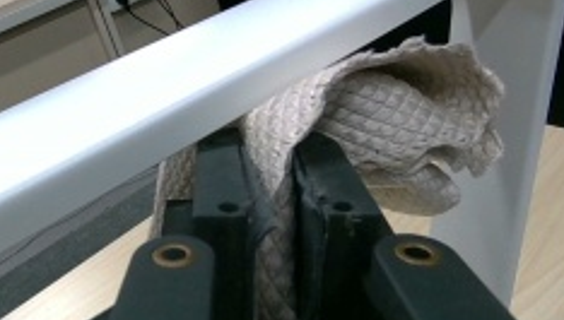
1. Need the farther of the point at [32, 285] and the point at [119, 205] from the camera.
The point at [119, 205] is the farther one.
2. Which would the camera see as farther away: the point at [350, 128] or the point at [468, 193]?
The point at [468, 193] is the farther one.
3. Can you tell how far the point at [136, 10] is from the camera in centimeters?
Roughly 166.5cm from the viewpoint.
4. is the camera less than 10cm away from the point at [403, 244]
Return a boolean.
true
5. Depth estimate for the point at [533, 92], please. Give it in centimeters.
Close to 19.4cm.
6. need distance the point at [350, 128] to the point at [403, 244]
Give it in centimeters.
I get 4.7cm.
